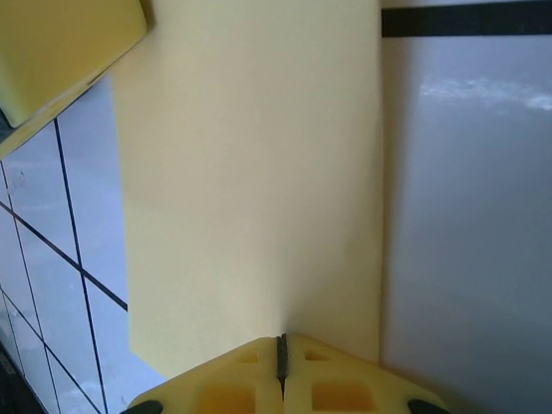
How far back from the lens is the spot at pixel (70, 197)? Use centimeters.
Roughly 16.9 cm from the viewpoint.
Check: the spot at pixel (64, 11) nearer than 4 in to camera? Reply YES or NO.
YES
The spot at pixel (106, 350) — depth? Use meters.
The depth is 0.189 m.
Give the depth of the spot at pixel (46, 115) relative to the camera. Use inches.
Around 3.9 in.
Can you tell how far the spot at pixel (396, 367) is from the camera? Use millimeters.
About 75 mm from the camera.
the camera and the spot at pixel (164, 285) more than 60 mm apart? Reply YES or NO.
YES
